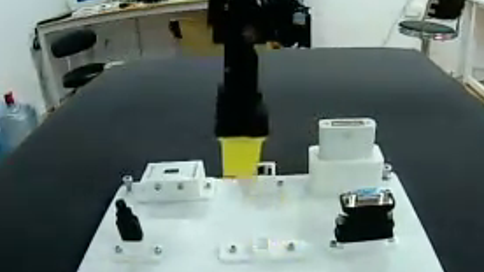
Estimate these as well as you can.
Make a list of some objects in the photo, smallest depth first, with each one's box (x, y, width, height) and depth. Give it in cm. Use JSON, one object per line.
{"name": "black plug", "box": [116, 200, 28, 42], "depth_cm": 23.0}
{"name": "white connector block", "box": [319, 118, 58, 43], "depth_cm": 28.8}
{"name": "black stool", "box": [49, 28, 56, 65], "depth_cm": 183.4}

